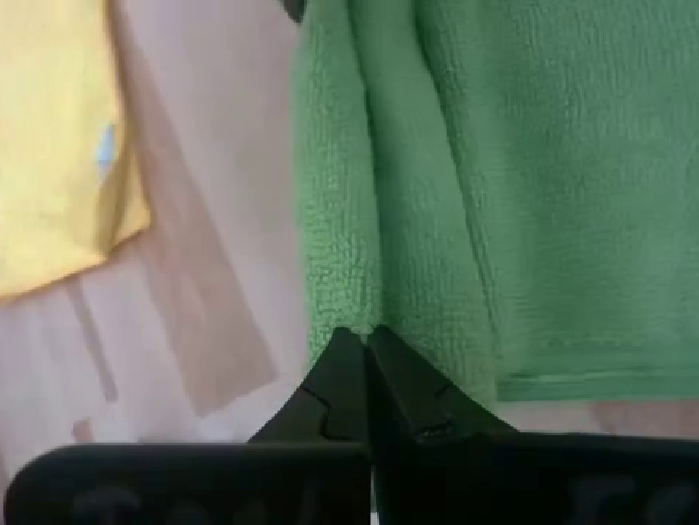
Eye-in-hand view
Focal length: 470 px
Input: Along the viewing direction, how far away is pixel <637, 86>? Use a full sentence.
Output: From where the picture was taken, pixel <637, 86> is about 0.120 m away.
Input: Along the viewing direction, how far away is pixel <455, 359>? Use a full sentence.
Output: From where the picture was taken, pixel <455, 359> is about 0.099 m away.
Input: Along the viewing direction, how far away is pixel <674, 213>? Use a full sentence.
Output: From where the picture was taken, pixel <674, 213> is about 0.116 m away.
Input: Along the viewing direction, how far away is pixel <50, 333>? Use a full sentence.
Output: From where the picture was taken, pixel <50, 333> is about 0.230 m away.
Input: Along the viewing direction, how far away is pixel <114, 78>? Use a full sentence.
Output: From where the picture was taken, pixel <114, 78> is about 0.202 m away.
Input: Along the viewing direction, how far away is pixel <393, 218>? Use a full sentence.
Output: From where the picture was taken, pixel <393, 218> is about 0.113 m away.
